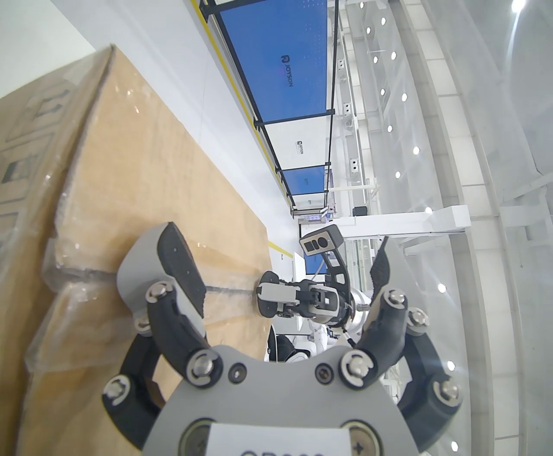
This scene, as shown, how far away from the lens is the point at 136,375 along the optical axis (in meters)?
0.068

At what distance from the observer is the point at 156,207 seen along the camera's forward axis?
4.78 inches

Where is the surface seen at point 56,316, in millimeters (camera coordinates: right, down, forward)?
(-80, 32, 67)

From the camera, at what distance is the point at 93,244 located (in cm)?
8.3

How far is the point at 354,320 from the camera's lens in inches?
12.24

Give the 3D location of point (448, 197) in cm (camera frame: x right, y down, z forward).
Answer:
(423.1, -79.1, 505.6)

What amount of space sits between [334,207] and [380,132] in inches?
117.64

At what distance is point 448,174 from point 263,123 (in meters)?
4.892

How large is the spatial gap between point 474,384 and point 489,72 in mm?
6855

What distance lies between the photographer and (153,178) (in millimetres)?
121

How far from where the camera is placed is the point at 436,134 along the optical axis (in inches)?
203.06

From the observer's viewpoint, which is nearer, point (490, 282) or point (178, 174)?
point (178, 174)

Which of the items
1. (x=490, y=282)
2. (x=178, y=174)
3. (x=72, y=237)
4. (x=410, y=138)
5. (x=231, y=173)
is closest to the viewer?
(x=72, y=237)

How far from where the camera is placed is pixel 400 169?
21.289 ft

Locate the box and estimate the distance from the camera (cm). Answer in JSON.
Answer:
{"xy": [151, 172], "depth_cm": 12.0}

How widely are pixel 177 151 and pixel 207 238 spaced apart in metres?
0.072

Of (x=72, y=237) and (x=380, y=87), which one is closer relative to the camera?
(x=72, y=237)

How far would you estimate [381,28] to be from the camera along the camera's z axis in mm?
5918
